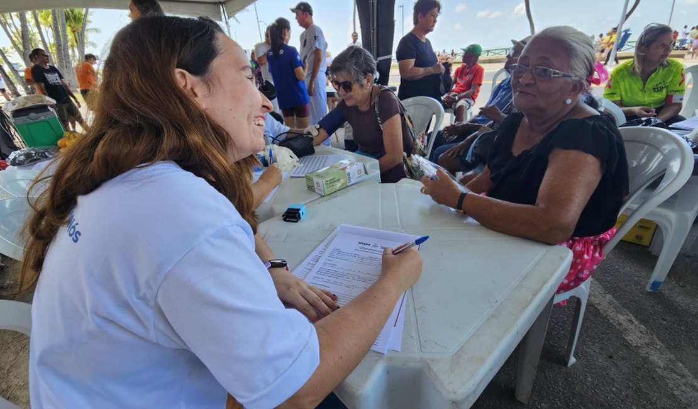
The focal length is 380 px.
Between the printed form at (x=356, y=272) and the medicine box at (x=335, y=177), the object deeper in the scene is the medicine box.
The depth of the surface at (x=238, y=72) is 57.3 centimeters.
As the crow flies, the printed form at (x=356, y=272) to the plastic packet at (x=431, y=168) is 42.5 centimeters.
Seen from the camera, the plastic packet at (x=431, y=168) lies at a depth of 98.1 centimeters.
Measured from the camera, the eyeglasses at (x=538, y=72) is 91.7 centimeters away.
